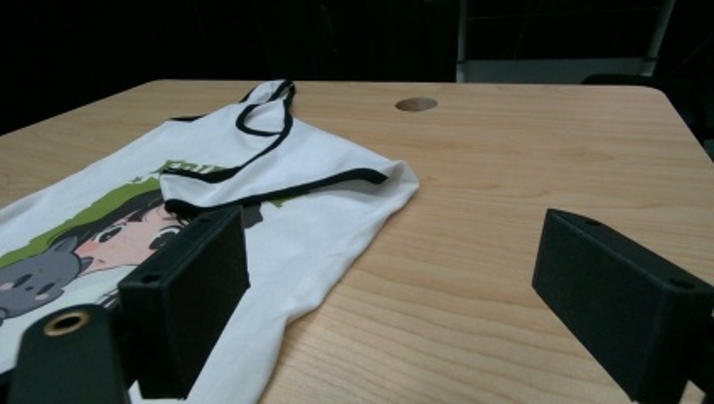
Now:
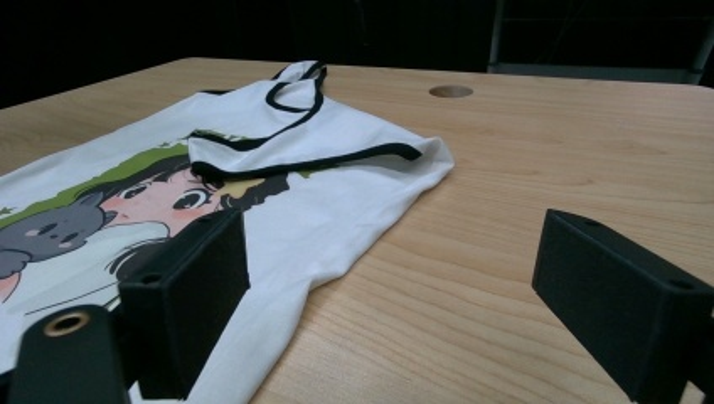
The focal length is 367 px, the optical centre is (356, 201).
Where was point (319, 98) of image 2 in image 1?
[288, 120]
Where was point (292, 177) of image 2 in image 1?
[265, 207]
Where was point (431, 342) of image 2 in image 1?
[402, 367]
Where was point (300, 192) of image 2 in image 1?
[273, 223]
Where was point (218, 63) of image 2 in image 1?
[186, 85]
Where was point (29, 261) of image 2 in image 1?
[6, 318]
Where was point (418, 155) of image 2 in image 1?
[384, 179]
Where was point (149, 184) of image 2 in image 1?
[123, 224]
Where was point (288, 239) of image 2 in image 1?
[264, 274]
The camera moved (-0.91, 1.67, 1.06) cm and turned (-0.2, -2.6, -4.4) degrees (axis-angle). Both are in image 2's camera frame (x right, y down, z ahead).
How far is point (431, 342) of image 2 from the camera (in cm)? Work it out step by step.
Match in image 1: (402, 367)
Lens distortion: small
Without the rotation = (402, 367) rotated by (0.2, 2.6, 4.4) degrees = (406, 370)
Disparity in y = 370 − 342 = 28 px
Pixels from centre = 370 − 201 = 169 px
Depth = (focal length × move down − pixels from centre × move ahead) / disparity = (367 × 1.67 − 169 × 1.06) / 28 = (612.89 − 179.14) / 28 = 433.75 / 28 = 15.5 cm
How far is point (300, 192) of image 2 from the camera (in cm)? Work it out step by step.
Match in image 1: (273, 223)
Lens distortion: small
Without the rotation = (273, 223) rotated by (0.2, 2.6, 4.4) degrees = (289, 216)
Disparity in y = 216 − 192 = 24 px
Pixels from centre = 216 − 201 = 15 px
Depth = (focal length × move down − pixels from centre × move ahead) / disparity = (367 × 1.67 − 15 × 1.06) / 24 = (612.89 − 15.9) / 24 = 596.99 / 24 = 24.9 cm
